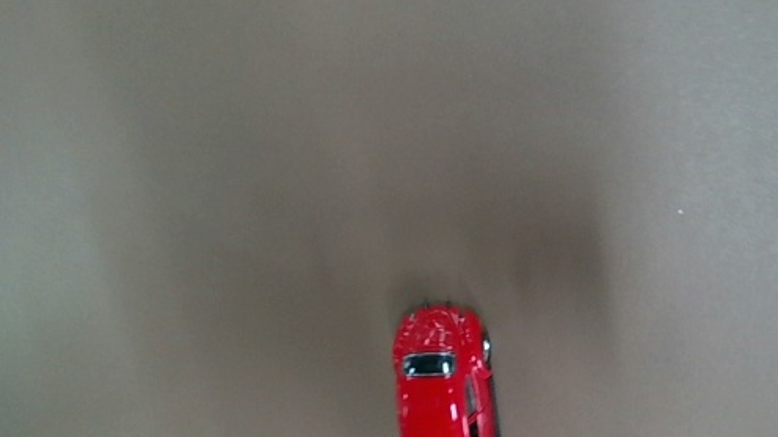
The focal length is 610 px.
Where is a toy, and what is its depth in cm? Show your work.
Location: (447, 429)
Opposite edges: (399, 416), (494, 403)
Size in pixels = √((494 - 399)² + (416 - 403)²) = 96 px
Real size ≈ 3.7 cm
Distance = focal length × real size / size in pixels = 610 × 3.7 / 96 = 23.5 cm
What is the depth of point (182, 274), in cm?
28.3
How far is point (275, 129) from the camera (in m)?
0.252
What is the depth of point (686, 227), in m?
0.213
